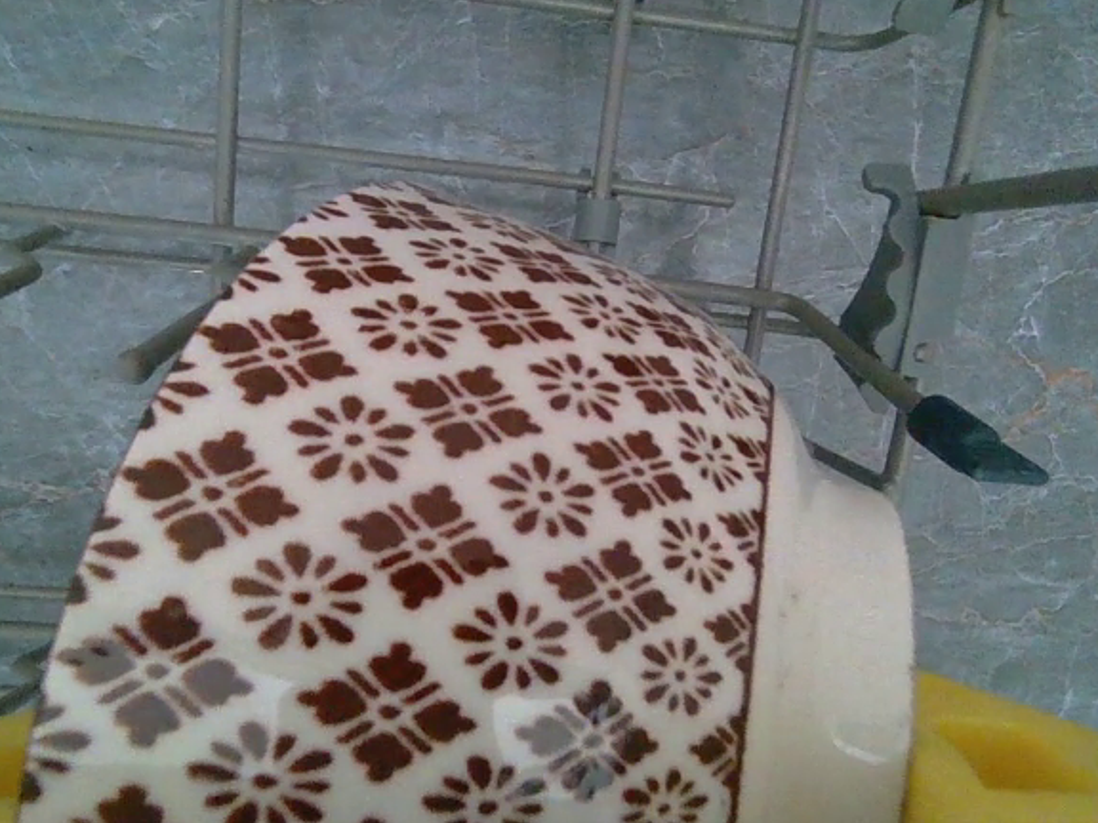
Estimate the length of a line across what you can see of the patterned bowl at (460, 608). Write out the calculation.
Real span ≈ 7.2 cm
Opposite edges: (94, 528), (900, 528)
Apparent span = 900 - 94 = 806 px
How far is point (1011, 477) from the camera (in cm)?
11.2
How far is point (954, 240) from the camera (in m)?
0.142
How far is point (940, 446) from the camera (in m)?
0.121
